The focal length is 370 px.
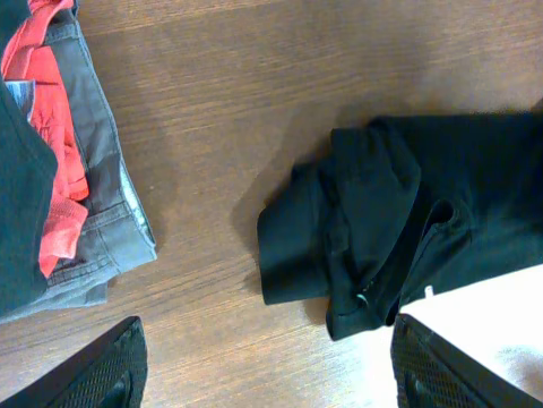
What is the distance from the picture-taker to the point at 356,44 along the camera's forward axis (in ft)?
1.275

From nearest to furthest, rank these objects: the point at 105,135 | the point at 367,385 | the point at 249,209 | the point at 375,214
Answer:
the point at 105,135, the point at 375,214, the point at 249,209, the point at 367,385

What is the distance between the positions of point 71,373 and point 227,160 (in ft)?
1.035

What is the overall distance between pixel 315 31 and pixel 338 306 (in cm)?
28.4

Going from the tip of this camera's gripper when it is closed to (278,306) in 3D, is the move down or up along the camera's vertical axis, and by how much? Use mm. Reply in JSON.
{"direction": "down", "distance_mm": 76}

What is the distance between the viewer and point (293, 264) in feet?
1.192

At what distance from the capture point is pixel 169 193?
0.362m

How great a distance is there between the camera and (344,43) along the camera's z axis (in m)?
0.386

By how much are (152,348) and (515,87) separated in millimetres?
502

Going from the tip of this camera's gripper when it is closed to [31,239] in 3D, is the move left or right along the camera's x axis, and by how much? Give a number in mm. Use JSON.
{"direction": "left", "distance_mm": 167}

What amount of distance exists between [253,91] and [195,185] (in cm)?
11.2

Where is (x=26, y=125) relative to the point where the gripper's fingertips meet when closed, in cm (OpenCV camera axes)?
(-17.5, -9.0, 16.7)

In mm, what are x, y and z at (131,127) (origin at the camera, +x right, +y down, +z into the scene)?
(-134, -73, 351)

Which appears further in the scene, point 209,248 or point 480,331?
point 480,331

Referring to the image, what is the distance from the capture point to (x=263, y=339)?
392mm

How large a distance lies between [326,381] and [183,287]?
0.193 meters

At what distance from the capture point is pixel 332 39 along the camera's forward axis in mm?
383

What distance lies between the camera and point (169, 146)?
359 mm

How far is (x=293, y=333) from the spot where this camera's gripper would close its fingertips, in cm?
32.3

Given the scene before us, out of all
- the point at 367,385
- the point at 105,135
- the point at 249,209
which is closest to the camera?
the point at 105,135

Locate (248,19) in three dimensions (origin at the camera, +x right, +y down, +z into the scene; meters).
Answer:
(-0.023, -0.183, 0.364)

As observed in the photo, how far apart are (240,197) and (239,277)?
0.082 meters

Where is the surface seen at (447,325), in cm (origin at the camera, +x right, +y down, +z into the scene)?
(21.1, 14.6, 43.7)

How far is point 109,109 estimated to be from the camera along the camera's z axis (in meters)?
0.311

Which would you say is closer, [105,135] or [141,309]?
[105,135]

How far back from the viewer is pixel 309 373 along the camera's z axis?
40.6 centimetres
